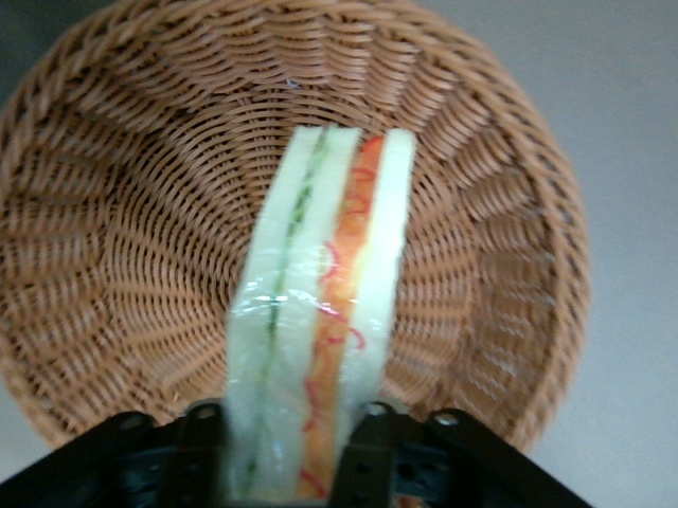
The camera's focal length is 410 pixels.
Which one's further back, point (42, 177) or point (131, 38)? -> Point (42, 177)
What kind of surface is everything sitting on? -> It looks like a plain, smooth, light grey surface.
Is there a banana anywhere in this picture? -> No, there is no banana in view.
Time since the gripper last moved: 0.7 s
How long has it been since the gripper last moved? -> It has been 0.7 seconds since the gripper last moved.
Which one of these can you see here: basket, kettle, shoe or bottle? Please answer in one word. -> Basket
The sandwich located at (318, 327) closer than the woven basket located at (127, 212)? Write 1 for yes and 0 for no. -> 1
